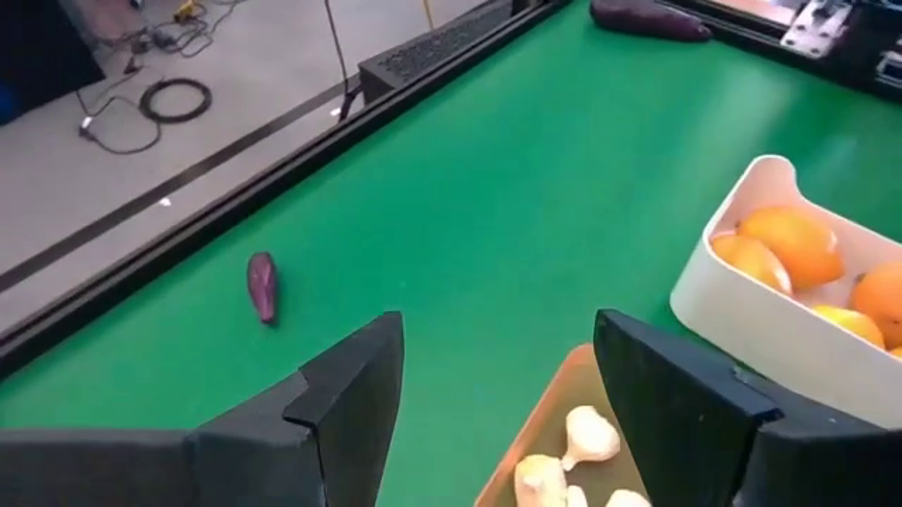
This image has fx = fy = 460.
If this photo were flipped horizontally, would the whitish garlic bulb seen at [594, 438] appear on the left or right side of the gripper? left
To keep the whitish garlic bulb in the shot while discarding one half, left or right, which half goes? left
